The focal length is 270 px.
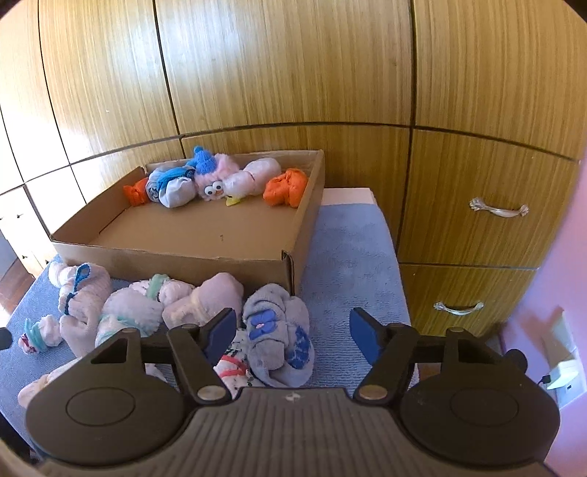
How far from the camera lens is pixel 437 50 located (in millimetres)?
202

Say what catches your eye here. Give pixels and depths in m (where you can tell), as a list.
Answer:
- cardboard box (206, 257)
- blue towel (349, 257): 0.214 m

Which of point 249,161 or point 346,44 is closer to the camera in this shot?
point 346,44

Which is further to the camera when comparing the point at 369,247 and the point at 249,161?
the point at 249,161

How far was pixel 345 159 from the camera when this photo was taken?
0.31 meters

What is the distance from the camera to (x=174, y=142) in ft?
1.08

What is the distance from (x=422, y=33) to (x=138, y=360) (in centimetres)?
33.9

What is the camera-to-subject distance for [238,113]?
29.2 cm

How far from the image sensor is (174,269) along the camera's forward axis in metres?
0.18

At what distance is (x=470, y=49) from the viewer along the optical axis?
18.8 centimetres

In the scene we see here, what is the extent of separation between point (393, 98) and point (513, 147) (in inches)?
6.79

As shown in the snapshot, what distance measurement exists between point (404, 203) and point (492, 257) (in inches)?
7.61

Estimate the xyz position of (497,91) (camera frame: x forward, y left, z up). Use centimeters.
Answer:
(20.9, -22.9, 18.5)

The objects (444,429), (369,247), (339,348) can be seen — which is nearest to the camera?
(444,429)

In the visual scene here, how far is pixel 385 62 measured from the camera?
0.23 metres

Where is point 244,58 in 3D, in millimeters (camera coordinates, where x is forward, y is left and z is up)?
(247, 61, 217)

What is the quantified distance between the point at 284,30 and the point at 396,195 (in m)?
0.24

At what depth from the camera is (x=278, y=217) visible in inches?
10.17
